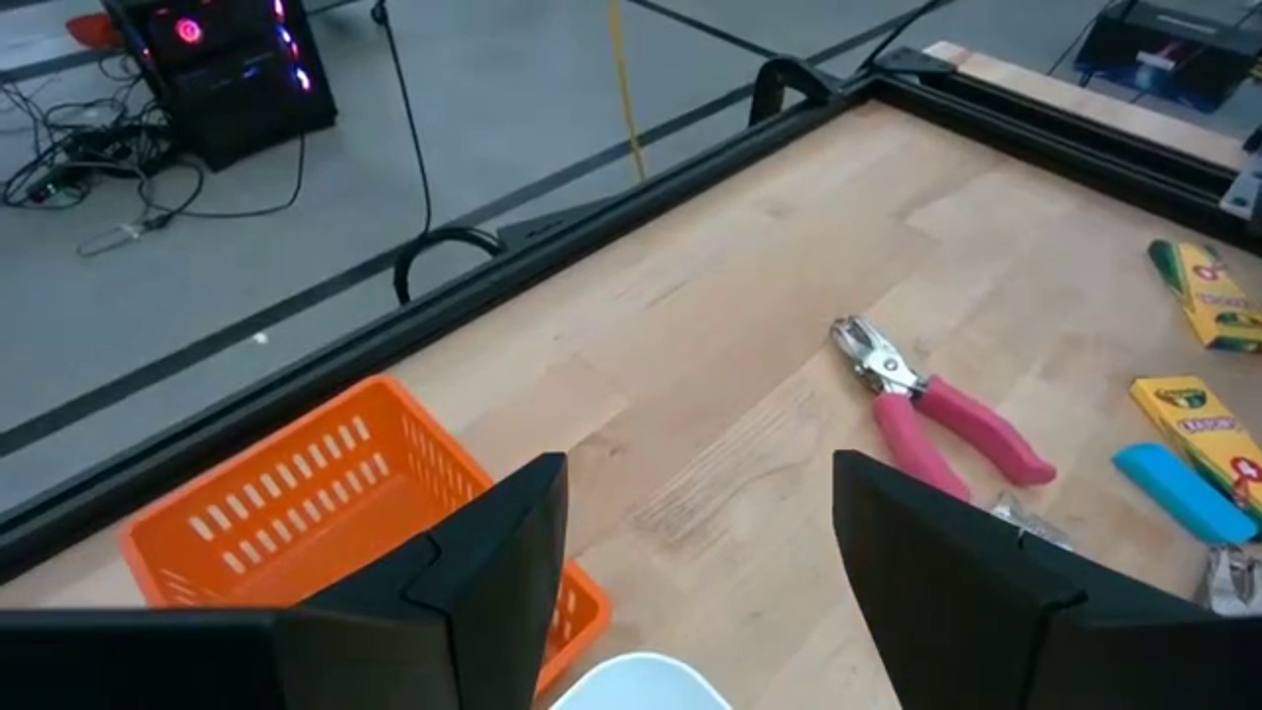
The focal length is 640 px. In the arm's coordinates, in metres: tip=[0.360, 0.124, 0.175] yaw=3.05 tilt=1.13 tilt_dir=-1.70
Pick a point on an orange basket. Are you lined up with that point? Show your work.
Orange basket: pixel (361, 474)
Going straight down, the gripper lands at: (650, 675)
Gap right in the picture ≈ -0.127 m
Gap up in the picture ≈ 0.106 m
Picture right, in the arm's axes = (cos(yaw), sin(yaw)) = (cos(3.05), sin(3.05)) = (-0.996, 0.091)
Picture up, in the arm's axes = (-sin(yaw), cos(yaw)) = (-0.091, -0.996)
Move = gap right × picture right + gap up × picture up = -0.127 × (-0.996, 0.091) + 0.106 × (-0.091, -0.996) = (0.117, -0.117) m
Target = tip + move = (0.360, 0.124) + (0.117, -0.117) = (0.477, 0.007) m
Length of the move = √(0.117² + (-0.117)²) = 0.165 m
Lined up (within 0.02 m)? 0.165 ≥ 0.02, so no
